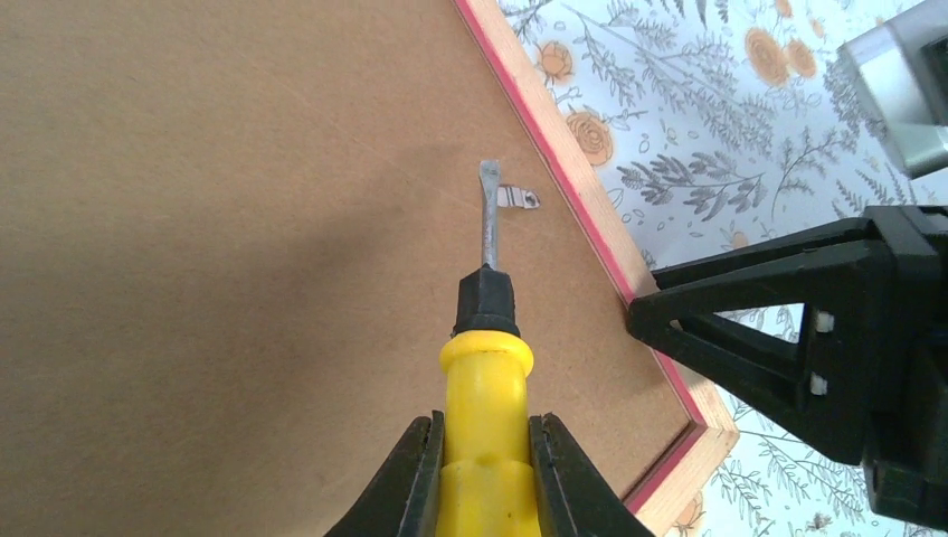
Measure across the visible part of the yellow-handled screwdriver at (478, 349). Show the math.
Physical span ≈ 1.7 cm
Edge pixels: (443, 349), (530, 349)
Apparent span = 530 - 443 = 87 px
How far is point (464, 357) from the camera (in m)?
0.093
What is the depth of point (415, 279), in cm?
16.5
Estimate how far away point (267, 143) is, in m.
0.154
